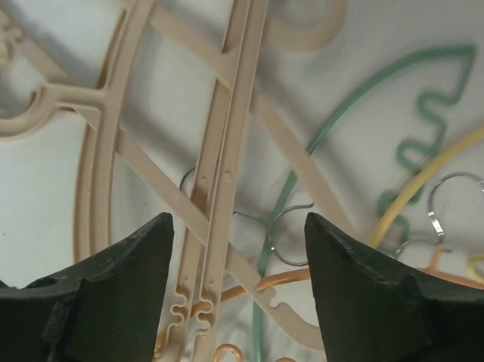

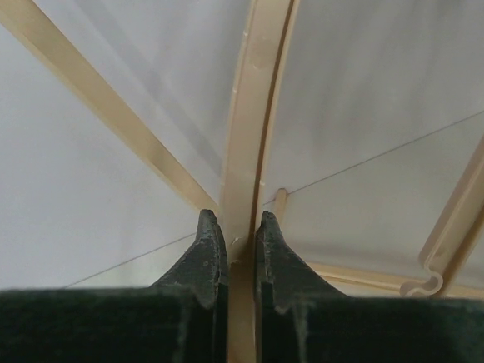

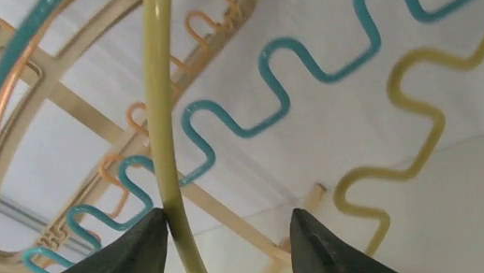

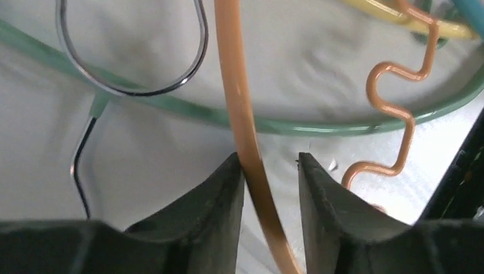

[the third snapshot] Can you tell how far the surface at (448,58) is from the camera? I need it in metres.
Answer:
0.487 meters
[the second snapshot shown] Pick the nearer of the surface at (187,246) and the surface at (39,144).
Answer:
the surface at (39,144)
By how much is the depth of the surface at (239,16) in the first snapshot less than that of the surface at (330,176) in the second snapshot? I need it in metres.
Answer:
0.347 meters
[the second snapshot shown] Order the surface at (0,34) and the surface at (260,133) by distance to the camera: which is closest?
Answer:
the surface at (260,133)
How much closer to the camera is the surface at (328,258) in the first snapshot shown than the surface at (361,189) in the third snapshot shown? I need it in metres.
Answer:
0.534 meters
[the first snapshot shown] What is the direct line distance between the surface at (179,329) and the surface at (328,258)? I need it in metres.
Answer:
0.174 meters
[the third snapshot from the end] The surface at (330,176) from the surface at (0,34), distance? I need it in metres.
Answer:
0.499 meters
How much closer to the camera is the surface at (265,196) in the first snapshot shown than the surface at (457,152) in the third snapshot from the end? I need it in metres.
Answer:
0.279 meters
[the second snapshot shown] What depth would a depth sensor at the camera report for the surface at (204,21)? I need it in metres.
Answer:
0.381 meters
